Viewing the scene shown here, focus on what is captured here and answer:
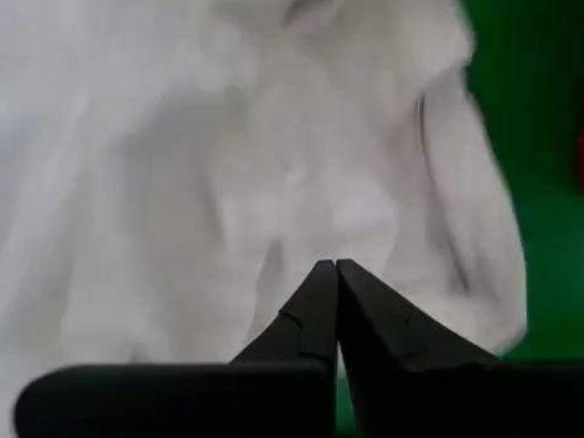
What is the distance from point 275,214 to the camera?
0.247m

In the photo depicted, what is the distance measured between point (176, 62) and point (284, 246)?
0.124 metres

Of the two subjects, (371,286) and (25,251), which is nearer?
(371,286)

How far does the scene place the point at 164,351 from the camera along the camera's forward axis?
0.241m

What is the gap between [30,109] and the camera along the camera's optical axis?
216 millimetres

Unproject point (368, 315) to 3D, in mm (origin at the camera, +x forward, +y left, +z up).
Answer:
(74, -14, -18)

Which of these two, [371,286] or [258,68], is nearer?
[371,286]

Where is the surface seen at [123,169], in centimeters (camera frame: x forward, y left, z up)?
(22.9, 9.7, 2.8)

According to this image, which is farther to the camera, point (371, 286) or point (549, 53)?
point (549, 53)

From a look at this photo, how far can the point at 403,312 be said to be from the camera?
0.247 feet

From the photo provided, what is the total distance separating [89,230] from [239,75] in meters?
0.125

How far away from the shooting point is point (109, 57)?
0.718ft

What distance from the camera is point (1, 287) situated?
0.731 feet

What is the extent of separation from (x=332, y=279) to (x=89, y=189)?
0.611 feet

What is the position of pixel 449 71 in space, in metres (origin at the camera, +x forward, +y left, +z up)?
(0.247, -0.098, 0.092)

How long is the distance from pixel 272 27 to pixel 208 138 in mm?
73

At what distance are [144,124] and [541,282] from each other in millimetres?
291

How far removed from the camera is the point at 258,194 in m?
0.245

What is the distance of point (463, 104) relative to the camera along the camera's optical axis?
254 millimetres

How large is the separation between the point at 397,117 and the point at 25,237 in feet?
0.753

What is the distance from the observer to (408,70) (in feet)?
0.793
